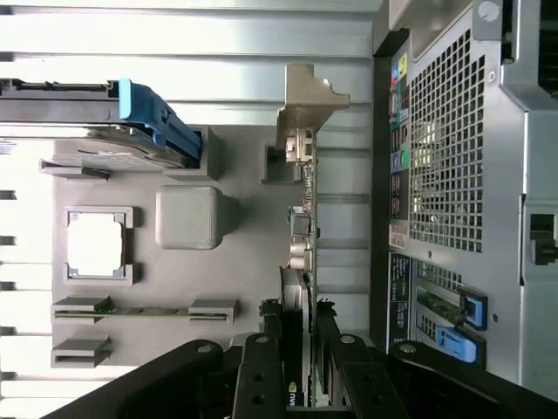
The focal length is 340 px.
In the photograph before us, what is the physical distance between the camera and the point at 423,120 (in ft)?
0.733

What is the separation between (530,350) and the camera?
0.434ft

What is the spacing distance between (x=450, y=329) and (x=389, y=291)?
0.348 feet

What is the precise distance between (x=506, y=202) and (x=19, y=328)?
0.381 metres

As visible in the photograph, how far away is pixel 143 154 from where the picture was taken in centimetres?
19.6

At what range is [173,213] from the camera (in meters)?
0.154

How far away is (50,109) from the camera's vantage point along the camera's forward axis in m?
0.143

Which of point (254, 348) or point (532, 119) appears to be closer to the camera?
point (254, 348)

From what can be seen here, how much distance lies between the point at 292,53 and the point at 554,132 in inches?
8.65

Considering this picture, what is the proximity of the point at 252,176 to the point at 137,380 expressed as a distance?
0.738 ft

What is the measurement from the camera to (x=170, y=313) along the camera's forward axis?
28.2 centimetres

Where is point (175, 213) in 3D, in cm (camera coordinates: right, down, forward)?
(-4.6, 0.0, 15.4)

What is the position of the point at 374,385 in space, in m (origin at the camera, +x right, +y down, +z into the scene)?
(0.023, 0.040, 0.080)

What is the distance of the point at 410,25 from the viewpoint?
0.773ft

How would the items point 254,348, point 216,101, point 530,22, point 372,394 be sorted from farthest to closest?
point 216,101 > point 530,22 > point 254,348 > point 372,394

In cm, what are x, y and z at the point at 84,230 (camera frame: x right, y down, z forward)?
(-16.0, 1.3, 28.1)

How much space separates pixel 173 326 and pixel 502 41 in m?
0.295

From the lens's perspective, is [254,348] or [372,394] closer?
[372,394]

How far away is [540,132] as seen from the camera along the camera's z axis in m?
0.131

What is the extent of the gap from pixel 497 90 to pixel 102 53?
0.305 metres

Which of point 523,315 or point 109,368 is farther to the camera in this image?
point 109,368

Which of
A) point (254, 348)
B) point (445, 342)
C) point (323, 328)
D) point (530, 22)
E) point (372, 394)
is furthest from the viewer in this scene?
point (445, 342)

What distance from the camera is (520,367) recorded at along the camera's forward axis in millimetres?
133
